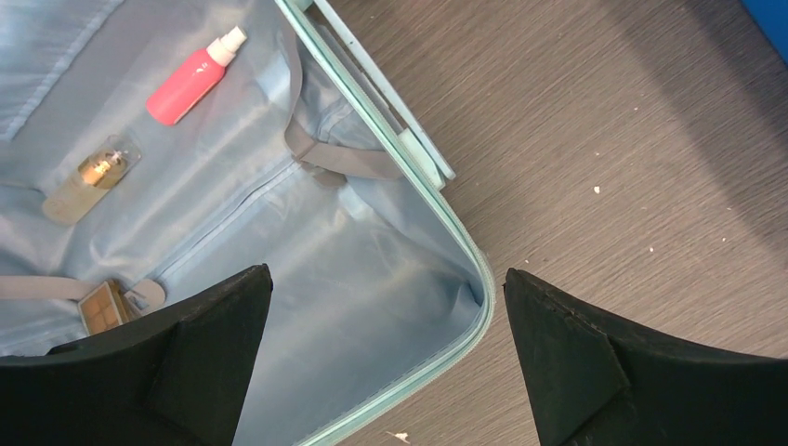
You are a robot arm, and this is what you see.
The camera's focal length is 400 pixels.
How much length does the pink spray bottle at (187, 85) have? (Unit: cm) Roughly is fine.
12cm or so.
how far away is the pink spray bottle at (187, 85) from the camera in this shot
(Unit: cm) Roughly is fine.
Around 39cm.
